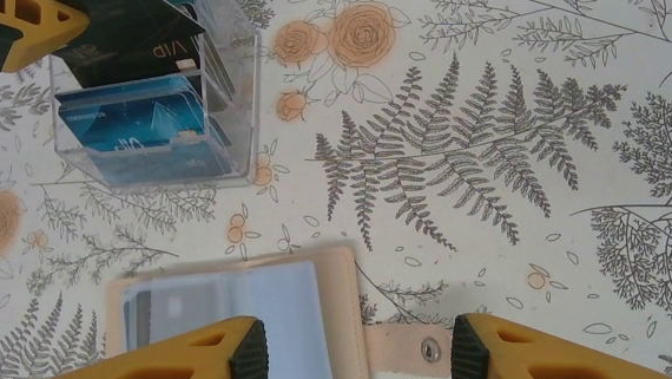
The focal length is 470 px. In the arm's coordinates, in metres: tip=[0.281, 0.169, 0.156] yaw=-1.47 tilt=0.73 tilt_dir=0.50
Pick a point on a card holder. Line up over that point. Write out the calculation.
Card holder: at (291, 318)
Where the gripper would land: (456, 294)
Offset right in the picture: about -0.078 m
Offset up in the picture: about -0.011 m
Picture right, in the arm's axes = (cos(yaw), sin(yaw)) = (cos(-1.47), sin(-1.47)) = (0.101, -0.995)
Picture up, in the arm's axes = (-sin(yaw), cos(yaw)) = (0.995, 0.101)
Move = offset right * picture right + offset up * picture up = -0.078 * (0.101, -0.995) + (-0.011) * (0.995, 0.101) = (-0.019, 0.076) m
Goal = tip + move = (0.281, 0.169) + (-0.019, 0.076) = (0.262, 0.245) m
Distance to move = sqrt((-0.019)^2 + 0.076^2) = 0.078 m
Lined up to begin with (within 0.02 m)? 0.078 >= 0.02, so no
